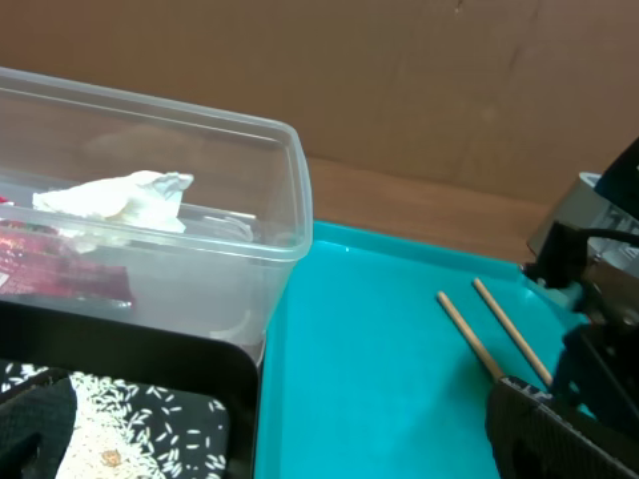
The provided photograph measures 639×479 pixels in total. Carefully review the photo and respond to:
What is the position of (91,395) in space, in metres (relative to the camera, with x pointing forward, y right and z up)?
(0.240, -0.133, -0.091)

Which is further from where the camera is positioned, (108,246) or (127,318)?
(127,318)

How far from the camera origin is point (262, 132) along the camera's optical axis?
373 mm

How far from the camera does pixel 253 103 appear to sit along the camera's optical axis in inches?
22.58

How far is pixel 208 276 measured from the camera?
24.5 cm

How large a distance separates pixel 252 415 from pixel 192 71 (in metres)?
0.457

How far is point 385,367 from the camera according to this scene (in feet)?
1.076

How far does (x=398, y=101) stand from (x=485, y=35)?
0.126m

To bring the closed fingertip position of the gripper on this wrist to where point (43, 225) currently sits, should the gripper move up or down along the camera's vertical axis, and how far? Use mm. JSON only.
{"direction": "up", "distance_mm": 41}

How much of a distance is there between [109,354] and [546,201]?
670 millimetres

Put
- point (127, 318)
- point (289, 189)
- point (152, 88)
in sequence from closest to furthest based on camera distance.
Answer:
point (127, 318)
point (289, 189)
point (152, 88)

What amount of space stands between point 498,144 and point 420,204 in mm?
160

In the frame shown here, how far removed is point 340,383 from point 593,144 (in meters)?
0.564

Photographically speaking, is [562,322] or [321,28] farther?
[321,28]

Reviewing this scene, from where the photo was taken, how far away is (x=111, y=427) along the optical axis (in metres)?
0.229

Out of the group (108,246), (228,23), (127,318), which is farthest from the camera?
(228,23)

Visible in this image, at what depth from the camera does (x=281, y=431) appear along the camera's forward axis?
260 millimetres

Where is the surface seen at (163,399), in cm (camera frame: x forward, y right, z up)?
(25.2, -9.4, -9.6)

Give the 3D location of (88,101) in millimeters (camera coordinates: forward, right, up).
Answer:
(348, -195, 116)

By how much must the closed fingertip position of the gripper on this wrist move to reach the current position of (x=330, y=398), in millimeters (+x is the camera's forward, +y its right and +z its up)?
(196, 16, -73)

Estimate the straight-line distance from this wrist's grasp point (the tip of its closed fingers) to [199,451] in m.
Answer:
0.173

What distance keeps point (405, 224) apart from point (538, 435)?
1.492 ft

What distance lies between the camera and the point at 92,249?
0.229m

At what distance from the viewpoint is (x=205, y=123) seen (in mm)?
366

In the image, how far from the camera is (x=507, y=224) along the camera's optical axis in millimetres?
607

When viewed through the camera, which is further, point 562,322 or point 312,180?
point 312,180

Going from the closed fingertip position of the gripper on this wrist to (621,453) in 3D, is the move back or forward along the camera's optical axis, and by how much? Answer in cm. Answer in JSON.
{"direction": "back", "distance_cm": 2.9}
